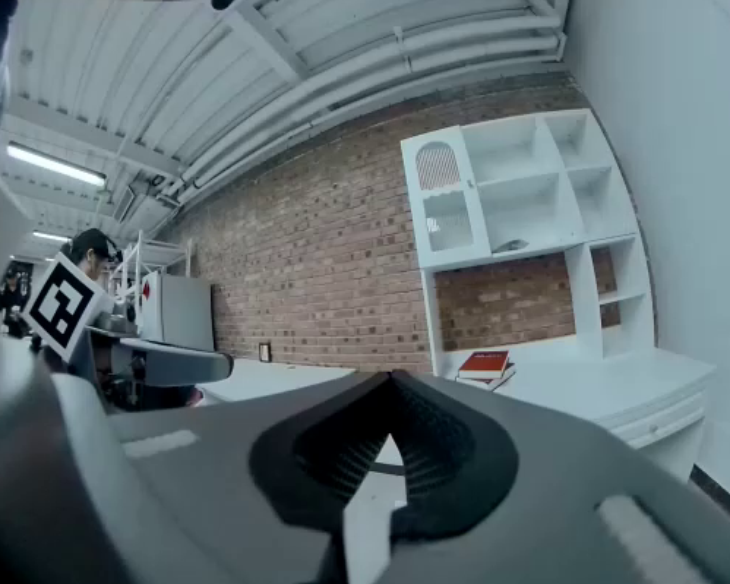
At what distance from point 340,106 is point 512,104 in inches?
47.74

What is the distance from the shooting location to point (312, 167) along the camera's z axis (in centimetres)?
155.6

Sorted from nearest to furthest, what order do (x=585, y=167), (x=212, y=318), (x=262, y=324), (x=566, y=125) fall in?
(x=585, y=167) < (x=566, y=125) < (x=262, y=324) < (x=212, y=318)

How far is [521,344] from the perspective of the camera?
936 mm

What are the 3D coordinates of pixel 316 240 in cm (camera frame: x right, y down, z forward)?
(-34.2, -35.2, 151.8)

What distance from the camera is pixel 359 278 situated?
1.377m

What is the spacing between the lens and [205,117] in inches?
58.64

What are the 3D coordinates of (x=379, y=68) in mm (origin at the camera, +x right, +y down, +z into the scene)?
(50, -1422, 1004)

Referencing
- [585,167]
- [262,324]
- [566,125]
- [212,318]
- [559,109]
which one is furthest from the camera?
[212,318]

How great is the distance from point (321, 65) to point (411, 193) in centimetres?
137.5

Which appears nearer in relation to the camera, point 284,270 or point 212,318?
point 284,270

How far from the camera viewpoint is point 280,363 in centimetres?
166.6

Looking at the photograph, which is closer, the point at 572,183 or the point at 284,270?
the point at 572,183

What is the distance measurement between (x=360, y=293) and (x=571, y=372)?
1.138 m

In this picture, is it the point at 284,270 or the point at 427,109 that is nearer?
the point at 427,109

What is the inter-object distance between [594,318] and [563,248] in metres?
0.331

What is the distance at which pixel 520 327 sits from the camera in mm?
983

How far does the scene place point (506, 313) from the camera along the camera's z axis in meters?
1.012

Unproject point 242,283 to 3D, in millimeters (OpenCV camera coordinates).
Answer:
(-1098, -58, 1892)

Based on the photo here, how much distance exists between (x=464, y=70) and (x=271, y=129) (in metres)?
1.476

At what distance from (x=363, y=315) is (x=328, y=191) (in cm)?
90.2

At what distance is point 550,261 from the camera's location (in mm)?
900

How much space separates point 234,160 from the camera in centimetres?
168.6
